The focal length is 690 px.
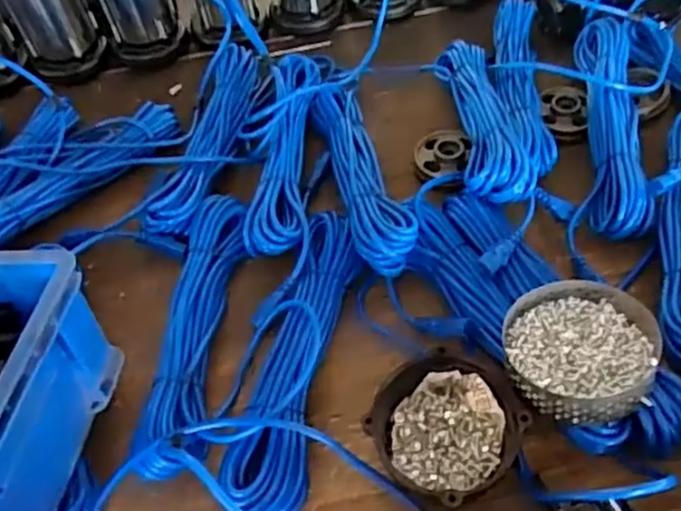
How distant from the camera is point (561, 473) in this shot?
0.63 m

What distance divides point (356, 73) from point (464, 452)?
2.004 feet

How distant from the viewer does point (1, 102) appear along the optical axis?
1.11m

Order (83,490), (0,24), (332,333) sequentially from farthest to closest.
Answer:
(0,24), (332,333), (83,490)

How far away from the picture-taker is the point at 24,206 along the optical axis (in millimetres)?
896

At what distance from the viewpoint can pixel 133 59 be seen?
1142 millimetres

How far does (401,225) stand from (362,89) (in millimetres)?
365

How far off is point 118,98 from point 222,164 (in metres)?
0.32

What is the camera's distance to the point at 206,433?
2.161 feet

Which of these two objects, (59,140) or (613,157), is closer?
(613,157)

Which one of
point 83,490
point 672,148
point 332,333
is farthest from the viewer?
point 672,148

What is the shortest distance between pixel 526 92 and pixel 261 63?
1.304 ft

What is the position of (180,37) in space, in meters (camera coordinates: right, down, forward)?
(-0.260, -0.355, 1.135)

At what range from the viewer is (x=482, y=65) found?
37.47 inches

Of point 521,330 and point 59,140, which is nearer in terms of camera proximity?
point 521,330

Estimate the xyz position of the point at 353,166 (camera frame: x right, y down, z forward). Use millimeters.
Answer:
(16, -110, 848)

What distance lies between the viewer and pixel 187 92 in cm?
109.9

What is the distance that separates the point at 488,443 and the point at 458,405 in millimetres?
47

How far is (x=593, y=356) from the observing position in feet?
2.04

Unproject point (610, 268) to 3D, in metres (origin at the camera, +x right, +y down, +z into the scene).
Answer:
(0.315, 0.015, 0.789)

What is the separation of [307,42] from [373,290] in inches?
21.35

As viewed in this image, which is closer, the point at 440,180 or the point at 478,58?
the point at 440,180

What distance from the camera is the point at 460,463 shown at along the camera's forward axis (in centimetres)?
61.9
